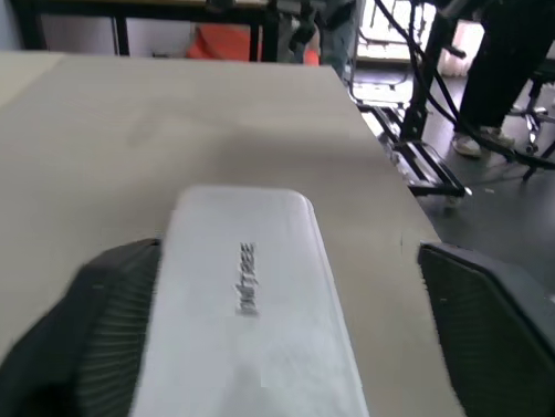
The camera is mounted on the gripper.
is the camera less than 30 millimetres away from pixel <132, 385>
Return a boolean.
False
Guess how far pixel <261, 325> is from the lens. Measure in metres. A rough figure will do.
0.20
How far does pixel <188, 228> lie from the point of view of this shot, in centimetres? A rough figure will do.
27
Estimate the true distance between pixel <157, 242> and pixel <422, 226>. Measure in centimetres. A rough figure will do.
23
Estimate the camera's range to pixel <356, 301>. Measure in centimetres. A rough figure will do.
22
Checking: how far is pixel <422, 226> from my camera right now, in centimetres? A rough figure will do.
30
